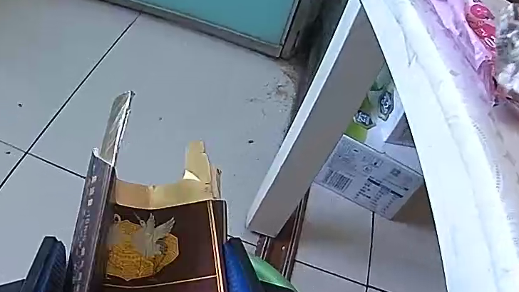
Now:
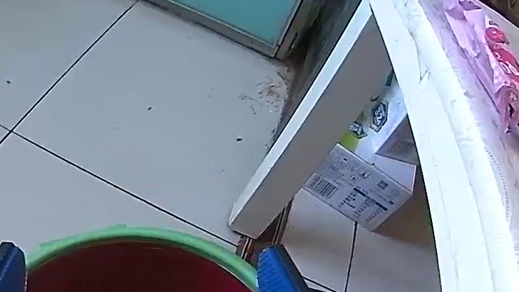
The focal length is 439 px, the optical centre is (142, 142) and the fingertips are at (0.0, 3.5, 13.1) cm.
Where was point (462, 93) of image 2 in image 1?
[448, 73]
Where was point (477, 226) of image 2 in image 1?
[471, 201]
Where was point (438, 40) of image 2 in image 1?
[422, 23]
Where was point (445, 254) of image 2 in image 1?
[444, 232]
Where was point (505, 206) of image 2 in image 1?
[495, 178]
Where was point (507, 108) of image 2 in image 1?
[491, 82]
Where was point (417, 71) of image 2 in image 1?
[405, 56]
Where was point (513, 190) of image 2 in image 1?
[504, 162]
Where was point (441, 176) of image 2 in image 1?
[435, 157]
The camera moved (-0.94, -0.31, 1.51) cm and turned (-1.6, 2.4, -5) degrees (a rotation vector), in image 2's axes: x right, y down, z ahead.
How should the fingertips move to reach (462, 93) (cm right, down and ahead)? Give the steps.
In image 1: (448, 73)
Lens distortion: too large to triangulate
Depth by eye ≈ 20.1 cm
Right of the camera ≈ 18.3 cm
Down from the camera ≈ -2.8 cm
From the fingertips = (right, down, depth) − fingertips = (18.3, -2.8, 20.1) − (0.0, 3.5, 13.1) = (18.3, -6.3, 7.0) cm
Would closing now pinch that exact spot? no
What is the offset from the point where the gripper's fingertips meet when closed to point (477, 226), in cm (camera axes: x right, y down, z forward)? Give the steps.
In image 1: (471, 201)
Lens distortion: too large to triangulate
Depth by eye ≈ 16.4 cm
Right of the camera ≈ 16.2 cm
Down from the camera ≈ 4.1 cm
From the fingertips = (right, down, depth) − fingertips = (16.2, 4.1, 16.4) − (0.0, 3.5, 13.1) = (16.2, 0.6, 3.3) cm
Would closing now pinch that exact spot? no
